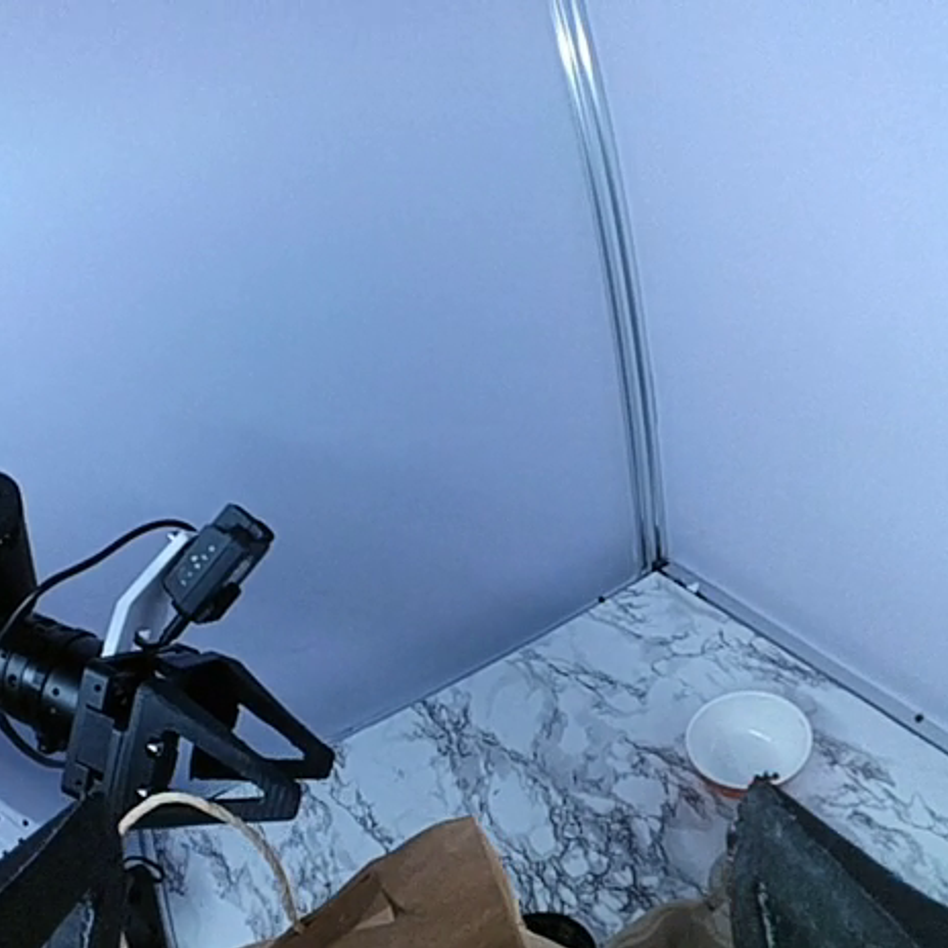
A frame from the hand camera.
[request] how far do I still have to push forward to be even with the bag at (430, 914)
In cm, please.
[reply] 10.4 cm
